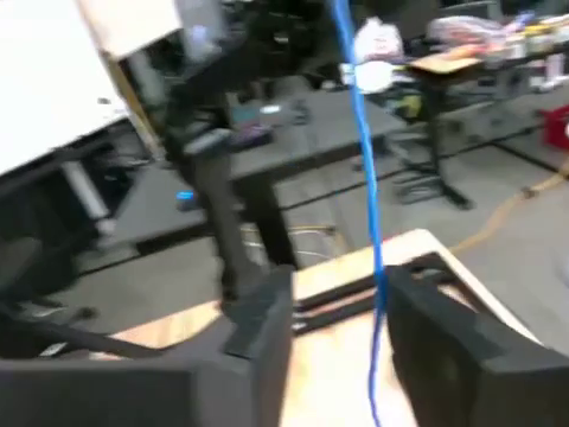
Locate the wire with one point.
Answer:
(373, 225)

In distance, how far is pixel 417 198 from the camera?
8.024ft

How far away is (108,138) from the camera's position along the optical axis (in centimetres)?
281.6

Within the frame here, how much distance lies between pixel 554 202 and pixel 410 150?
48.06 inches

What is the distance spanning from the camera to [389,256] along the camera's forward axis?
2.609ft

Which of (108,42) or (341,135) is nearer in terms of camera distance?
(341,135)

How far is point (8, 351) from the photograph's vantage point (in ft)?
1.978

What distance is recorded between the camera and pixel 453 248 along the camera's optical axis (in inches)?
76.71

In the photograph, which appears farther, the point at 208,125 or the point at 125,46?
the point at 125,46

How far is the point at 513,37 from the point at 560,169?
904 millimetres

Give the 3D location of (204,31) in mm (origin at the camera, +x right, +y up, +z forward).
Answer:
(-212, 484, 1028)

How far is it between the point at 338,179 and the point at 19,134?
6.935ft

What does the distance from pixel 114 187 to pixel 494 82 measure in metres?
3.074

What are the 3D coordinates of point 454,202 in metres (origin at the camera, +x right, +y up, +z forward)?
(1.044, 0.069, 2.291)

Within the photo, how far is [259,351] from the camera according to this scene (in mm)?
62

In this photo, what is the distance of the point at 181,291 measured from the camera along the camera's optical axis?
7.493 ft

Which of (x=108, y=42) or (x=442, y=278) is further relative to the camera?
(x=108, y=42)

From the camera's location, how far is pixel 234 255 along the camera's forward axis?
597 mm
